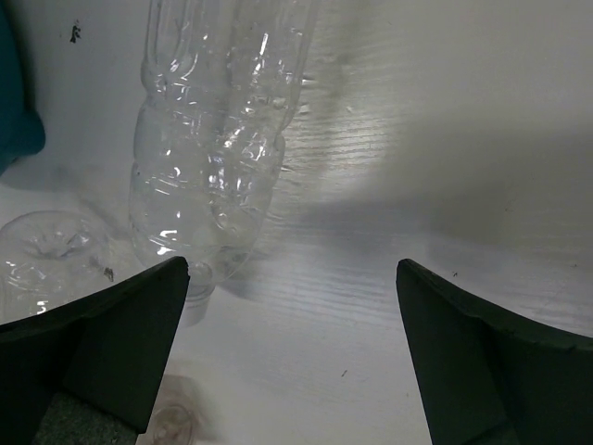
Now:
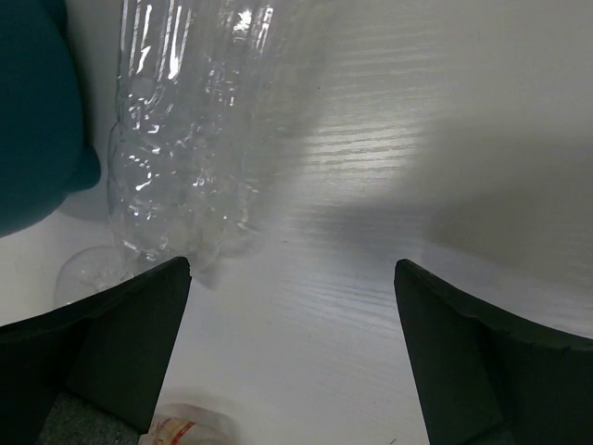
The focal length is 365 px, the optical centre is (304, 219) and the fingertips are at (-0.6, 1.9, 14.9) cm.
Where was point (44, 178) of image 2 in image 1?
out of view
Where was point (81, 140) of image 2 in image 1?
[20, 102]
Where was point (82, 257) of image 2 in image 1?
[19, 224]
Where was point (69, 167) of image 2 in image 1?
[7, 129]
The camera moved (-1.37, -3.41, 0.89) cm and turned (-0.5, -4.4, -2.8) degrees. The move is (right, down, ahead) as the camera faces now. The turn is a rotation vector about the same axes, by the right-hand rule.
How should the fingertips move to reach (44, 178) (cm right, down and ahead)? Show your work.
In image 1: out of view, so can't triangulate
Depth ≈ 23.4 cm
Right of the camera ≈ -17.0 cm
Down from the camera ≈ -2.7 cm
Offset = (right, down, depth) - fingertips = (-17.0, -2.7, 23.4) - (-0.6, 1.9, 14.9) = (-16.4, -4.6, 8.5) cm
Would closing now pinch that exact spot? no
